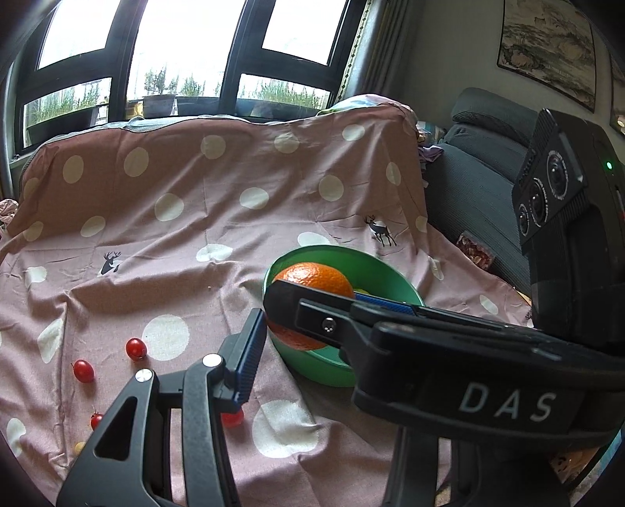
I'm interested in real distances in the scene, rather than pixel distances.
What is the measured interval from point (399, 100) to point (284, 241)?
1.220 m

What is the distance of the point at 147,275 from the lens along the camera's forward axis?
28.2cm

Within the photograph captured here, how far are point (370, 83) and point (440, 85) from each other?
1.276 ft

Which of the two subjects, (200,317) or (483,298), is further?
(483,298)

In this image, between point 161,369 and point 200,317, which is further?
point 200,317

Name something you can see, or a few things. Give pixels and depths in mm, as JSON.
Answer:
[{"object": "green bowl", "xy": [383, 269], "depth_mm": 350}]

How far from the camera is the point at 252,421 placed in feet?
0.643

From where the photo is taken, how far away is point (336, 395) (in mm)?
241

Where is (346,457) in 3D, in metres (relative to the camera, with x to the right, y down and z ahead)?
(0.032, 0.194, 0.168)

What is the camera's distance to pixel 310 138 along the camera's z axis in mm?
622

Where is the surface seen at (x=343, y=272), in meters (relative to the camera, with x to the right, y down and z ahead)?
(0.048, 0.027, 0.375)

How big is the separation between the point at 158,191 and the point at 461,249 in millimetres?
793

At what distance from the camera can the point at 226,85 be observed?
35.91 inches

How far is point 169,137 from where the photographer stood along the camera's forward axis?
1.496 ft

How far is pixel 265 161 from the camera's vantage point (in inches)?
22.73

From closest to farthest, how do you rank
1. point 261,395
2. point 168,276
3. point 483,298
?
1. point 261,395
2. point 168,276
3. point 483,298

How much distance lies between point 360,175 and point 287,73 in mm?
934

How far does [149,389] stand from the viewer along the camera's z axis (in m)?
0.055
